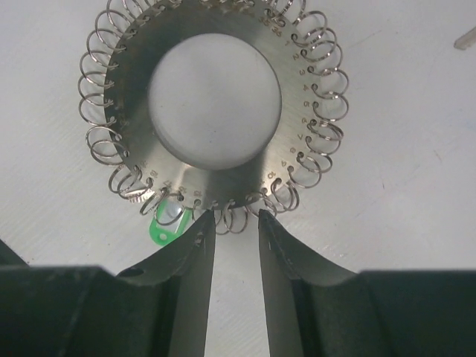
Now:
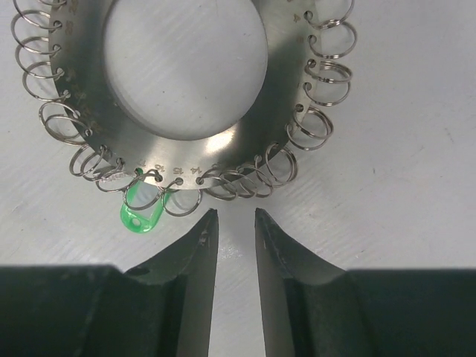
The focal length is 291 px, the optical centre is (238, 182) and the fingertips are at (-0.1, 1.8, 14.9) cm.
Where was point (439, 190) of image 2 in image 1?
[434, 198]
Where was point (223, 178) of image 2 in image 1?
[235, 202]
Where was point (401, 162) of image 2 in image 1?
[402, 178]
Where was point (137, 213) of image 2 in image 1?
[164, 228]
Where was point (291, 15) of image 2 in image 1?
[300, 77]
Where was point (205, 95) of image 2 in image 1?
[227, 132]
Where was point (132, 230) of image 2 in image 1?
[159, 244]
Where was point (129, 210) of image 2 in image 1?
[157, 225]
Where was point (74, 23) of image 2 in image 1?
[128, 63]
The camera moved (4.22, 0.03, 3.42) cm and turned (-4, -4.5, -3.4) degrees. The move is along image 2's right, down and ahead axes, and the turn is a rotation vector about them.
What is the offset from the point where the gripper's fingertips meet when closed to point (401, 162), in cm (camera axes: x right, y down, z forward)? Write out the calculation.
Same point in image 1: (402, 178)
Lens distortion: small
With the camera's turn undone = (402, 178) rotated by (4, 4.5, 3.4) degrees = (435, 168)
Parallax in x = 435 − 401 = 34 px
Pixels from centre = 435 − 238 = 197 px
Depth = (focal length × move right − pixels from centre × move ahead) / parallax = (291 × 4.22 − 197 × 3.42) / 34 = (1228.02 − 673.74) / 34 = 554.28 / 34 = 16.3 cm
Right of the camera = (x − centre x) × depth / focal length = (401 − 238) × 16.3 / 291 = 9.1 cm
Down from the camera = (y − centre y) × depth / focal length = (162 − 182) × 16.3 / 291 = -1.1 cm
From the fingertips = (right, down, depth) − fingertips = (9.1, -1.1, 16.3) − (-0.1, 1.8, 14.9) = (9.2, -2.9, 1.4) cm
Would closing now pinch that exact spot? no
